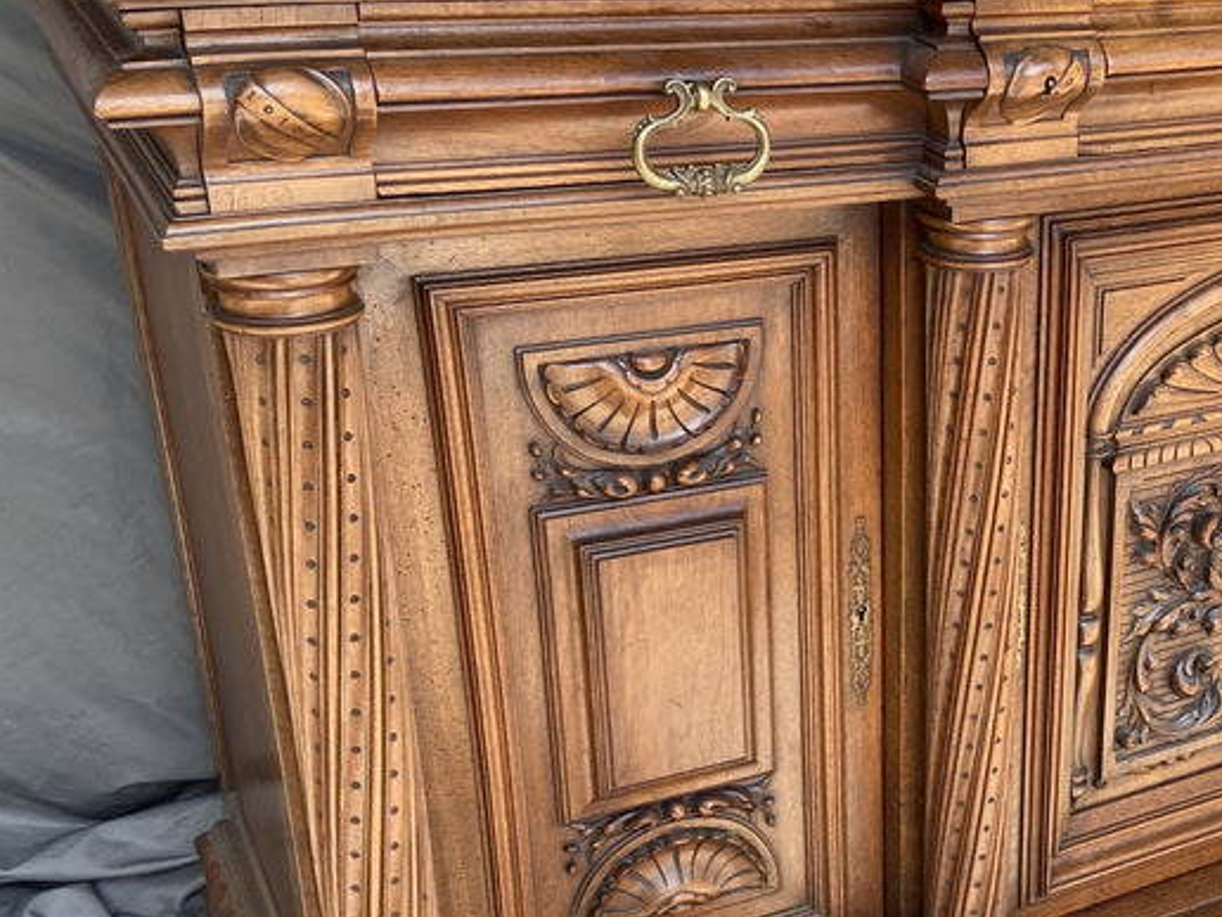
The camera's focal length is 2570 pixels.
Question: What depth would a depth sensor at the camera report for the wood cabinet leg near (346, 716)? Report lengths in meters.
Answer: 1.64

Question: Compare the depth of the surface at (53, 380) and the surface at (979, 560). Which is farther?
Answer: surface at (53, 380)

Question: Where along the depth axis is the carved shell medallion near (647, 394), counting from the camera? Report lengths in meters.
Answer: 1.70

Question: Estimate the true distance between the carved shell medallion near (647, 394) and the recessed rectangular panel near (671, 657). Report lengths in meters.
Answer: 0.20

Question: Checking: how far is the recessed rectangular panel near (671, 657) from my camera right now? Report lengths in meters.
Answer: 1.79

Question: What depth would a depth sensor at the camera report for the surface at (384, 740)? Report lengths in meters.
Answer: 1.66

